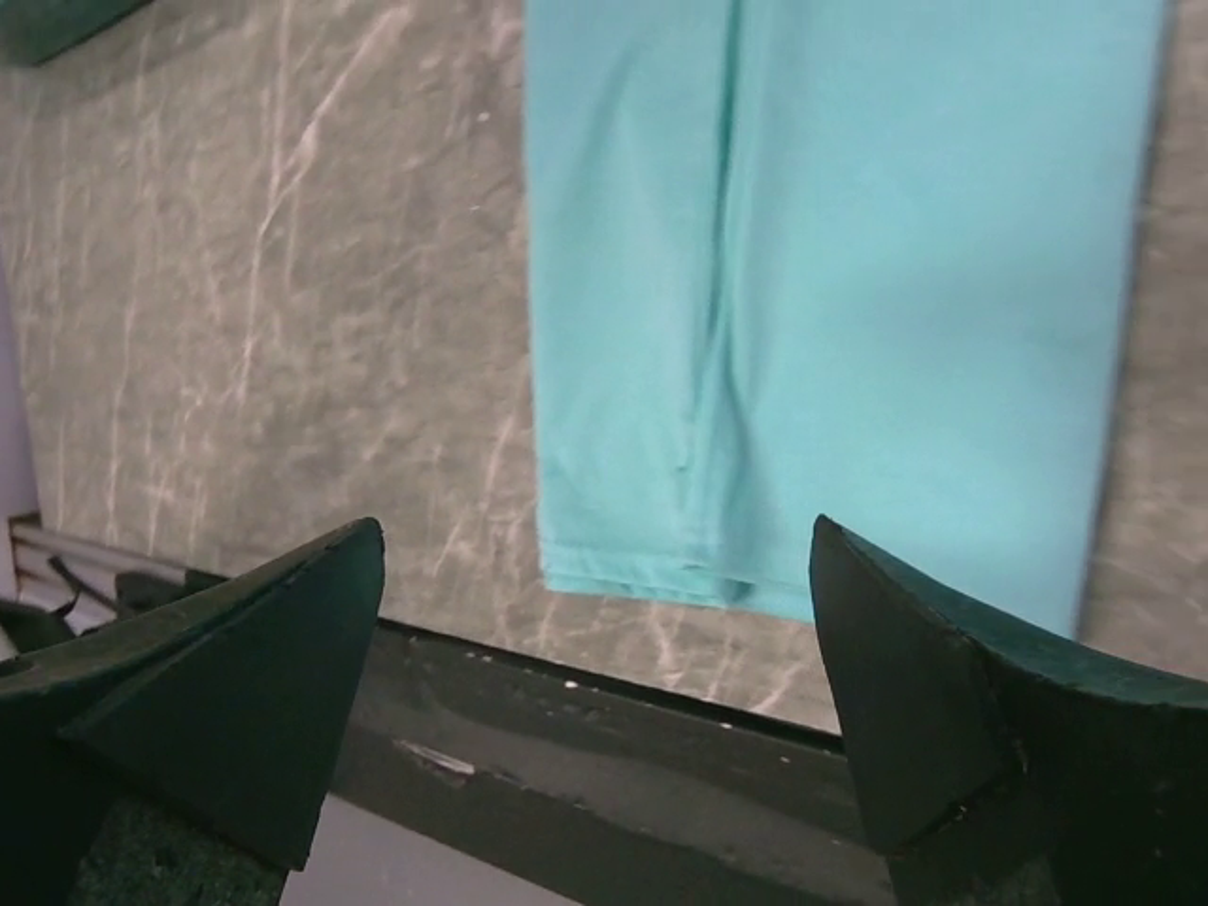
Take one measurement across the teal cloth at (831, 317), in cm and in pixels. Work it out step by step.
Actual size ≈ 22.3 cm
Edges: (531, 317), (1124, 317)
Apparent size = 1124 - 531 = 593 px
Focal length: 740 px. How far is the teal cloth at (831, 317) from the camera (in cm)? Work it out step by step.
Depth = focal length × actual size / apparent size = 740 × 22.3 / 593 = 27.8 cm
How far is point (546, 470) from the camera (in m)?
0.342
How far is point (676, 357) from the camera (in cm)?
30.1
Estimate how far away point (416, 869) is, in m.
0.433
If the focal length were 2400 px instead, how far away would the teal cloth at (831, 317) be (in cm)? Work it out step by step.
Depth = focal length × actual size / apparent size = 2400 × 22.3 / 593 = 90.3 cm
